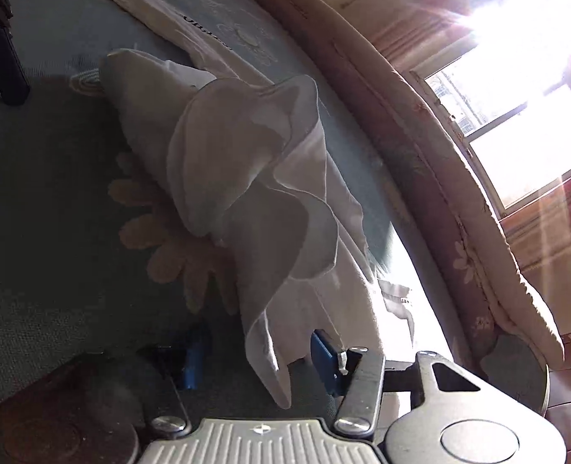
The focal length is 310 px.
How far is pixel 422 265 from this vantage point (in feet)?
2.02

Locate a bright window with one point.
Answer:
(524, 120)

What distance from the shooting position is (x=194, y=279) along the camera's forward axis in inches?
5.82

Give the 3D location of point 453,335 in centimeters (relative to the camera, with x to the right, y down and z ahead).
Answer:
(37.5, 21.6, 59.7)

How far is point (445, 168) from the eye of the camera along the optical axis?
81.7cm

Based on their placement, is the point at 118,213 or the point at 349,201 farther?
the point at 349,201

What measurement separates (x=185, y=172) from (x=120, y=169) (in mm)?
45

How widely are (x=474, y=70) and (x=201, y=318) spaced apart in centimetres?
300.7

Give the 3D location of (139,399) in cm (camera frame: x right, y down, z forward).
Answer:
(-3.4, 3.9, 6.1)

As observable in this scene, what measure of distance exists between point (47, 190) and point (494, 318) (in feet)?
3.37

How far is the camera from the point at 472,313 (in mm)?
782

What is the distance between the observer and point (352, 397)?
6.7 cm

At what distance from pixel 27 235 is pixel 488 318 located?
3.326 feet

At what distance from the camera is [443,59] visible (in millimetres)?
2205

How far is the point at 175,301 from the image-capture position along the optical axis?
0.443ft

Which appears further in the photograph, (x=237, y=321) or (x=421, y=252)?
(x=421, y=252)

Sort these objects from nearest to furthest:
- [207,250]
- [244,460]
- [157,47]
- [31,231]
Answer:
[244,460] < [31,231] < [207,250] < [157,47]

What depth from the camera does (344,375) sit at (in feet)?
0.30
